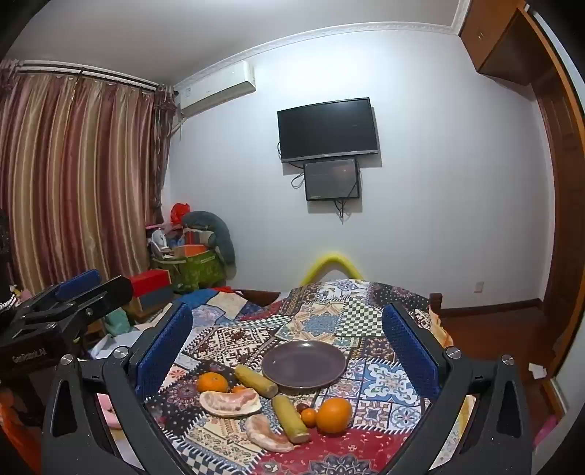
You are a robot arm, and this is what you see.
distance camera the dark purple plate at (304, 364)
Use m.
0.483 m
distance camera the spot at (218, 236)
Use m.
1.897 m
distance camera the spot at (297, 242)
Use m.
1.791 m
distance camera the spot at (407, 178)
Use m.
1.394 m
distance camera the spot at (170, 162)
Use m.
2.158 m
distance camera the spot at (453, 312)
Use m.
1.393 m
